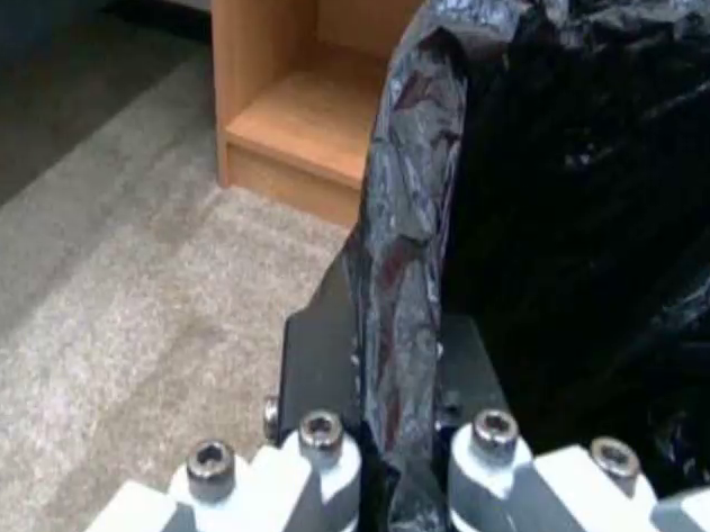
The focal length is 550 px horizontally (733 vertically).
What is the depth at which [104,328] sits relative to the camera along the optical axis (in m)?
0.57

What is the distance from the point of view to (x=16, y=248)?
0.64 metres

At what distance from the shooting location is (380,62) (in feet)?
2.98

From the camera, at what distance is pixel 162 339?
1.881 feet

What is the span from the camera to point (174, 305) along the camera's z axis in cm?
60.9

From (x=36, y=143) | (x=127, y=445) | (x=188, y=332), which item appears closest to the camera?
(x=127, y=445)

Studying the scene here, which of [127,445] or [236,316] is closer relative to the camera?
[127,445]

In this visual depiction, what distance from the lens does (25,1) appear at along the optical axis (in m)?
0.53

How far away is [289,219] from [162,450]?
0.31 metres

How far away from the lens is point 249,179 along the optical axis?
2.487 ft

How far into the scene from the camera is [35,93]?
882mm

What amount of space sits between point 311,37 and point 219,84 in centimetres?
26.0

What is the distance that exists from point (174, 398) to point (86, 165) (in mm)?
376

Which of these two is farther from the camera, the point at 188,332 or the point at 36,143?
the point at 36,143

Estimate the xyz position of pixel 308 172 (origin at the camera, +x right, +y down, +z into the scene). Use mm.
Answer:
(-62, -90, 718)

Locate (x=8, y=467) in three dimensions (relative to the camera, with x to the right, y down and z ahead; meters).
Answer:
(-0.303, 0.131, 0.453)

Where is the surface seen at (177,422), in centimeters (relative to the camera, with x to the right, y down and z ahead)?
(-16.9, 11.1, 50.8)

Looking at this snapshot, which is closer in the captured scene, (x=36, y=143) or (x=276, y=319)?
(x=276, y=319)

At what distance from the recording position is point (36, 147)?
0.78 m

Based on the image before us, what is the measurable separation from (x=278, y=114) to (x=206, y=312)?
0.859ft

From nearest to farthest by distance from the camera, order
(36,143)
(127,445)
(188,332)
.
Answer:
(127,445), (188,332), (36,143)

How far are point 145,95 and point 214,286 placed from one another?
406 mm

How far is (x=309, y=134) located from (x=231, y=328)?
24.5 centimetres
